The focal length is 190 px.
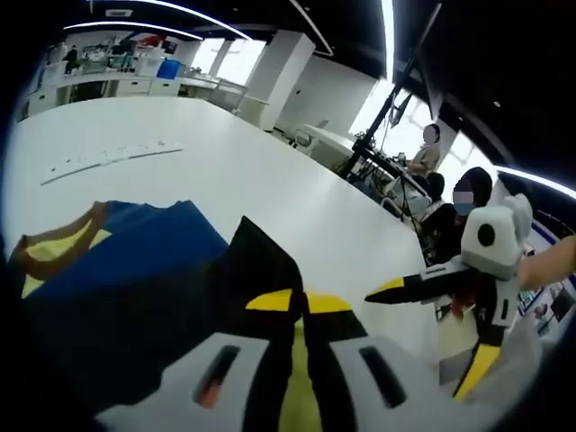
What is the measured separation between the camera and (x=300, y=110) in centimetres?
437.8

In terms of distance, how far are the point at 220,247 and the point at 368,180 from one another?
6.519ft

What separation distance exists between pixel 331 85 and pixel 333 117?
0.867 m

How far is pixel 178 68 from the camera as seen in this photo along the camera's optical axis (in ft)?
4.743

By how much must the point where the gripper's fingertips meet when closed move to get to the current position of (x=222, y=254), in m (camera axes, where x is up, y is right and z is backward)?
(0.010, -0.066, -0.040)

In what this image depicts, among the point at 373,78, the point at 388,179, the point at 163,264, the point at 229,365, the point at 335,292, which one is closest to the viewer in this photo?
the point at 229,365

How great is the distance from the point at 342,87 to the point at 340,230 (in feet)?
15.738

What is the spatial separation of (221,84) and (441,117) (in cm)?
454.4

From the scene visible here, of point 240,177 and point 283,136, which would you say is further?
point 283,136

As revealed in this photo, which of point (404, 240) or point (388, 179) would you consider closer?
point (404, 240)

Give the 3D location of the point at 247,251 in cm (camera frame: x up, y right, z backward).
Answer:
(-3.2, -3.9, -14.7)

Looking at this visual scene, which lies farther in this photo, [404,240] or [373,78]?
[373,78]

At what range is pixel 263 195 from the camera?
30.4cm

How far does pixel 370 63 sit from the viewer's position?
320.9 cm

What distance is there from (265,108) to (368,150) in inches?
141.82

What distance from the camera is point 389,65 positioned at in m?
2.454

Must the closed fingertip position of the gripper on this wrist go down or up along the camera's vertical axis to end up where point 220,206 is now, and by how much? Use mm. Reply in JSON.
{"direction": "up", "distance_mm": 56}

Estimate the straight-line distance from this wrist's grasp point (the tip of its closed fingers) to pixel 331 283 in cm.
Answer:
10.4

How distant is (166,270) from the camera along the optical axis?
12.3 centimetres

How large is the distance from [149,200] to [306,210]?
0.248 m

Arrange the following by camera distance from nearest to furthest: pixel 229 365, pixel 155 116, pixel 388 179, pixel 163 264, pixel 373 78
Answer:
pixel 229 365
pixel 163 264
pixel 155 116
pixel 388 179
pixel 373 78

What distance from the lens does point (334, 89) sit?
12.894 feet

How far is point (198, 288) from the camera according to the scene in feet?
0.417

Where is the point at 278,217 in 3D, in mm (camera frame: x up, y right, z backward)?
(-9, -26, -275)

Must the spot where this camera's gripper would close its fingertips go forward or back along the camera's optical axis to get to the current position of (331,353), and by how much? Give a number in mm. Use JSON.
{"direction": "back", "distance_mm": 70}

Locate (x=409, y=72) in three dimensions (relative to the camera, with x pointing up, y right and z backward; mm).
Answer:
(629, 511, -567)

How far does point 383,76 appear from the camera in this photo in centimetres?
338.4
